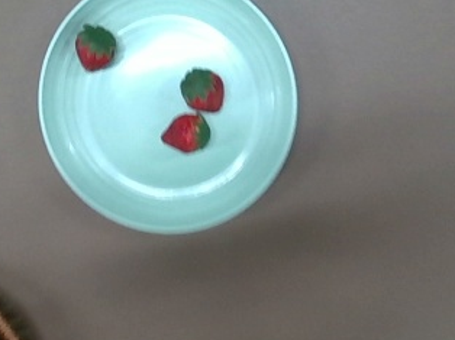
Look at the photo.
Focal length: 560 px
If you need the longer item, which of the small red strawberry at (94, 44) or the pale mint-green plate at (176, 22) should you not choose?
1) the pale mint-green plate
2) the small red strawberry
2) the small red strawberry
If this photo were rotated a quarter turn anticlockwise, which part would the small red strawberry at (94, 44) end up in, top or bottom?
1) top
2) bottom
2) bottom
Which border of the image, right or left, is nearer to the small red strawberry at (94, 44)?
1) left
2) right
1) left
